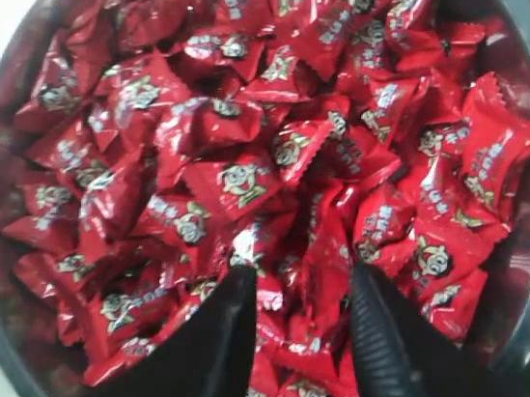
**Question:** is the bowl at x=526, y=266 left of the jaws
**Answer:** No.

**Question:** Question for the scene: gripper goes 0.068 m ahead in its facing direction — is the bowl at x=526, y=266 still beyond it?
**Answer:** No.

